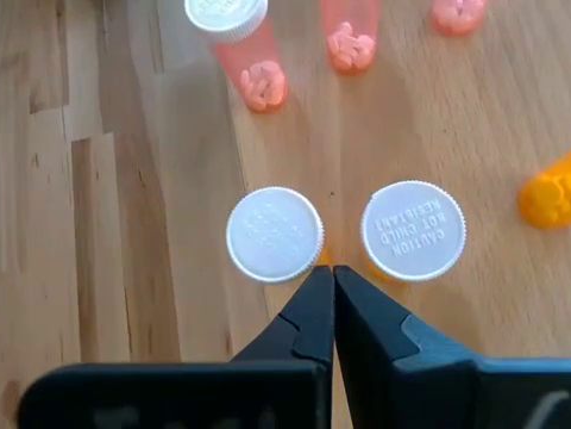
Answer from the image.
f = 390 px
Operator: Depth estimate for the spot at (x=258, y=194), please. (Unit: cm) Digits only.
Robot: 10.8
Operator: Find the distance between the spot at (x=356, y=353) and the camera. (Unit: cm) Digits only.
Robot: 7.9
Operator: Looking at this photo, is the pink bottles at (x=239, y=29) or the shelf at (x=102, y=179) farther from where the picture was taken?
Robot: shelf
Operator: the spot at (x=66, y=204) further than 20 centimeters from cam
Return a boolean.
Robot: True
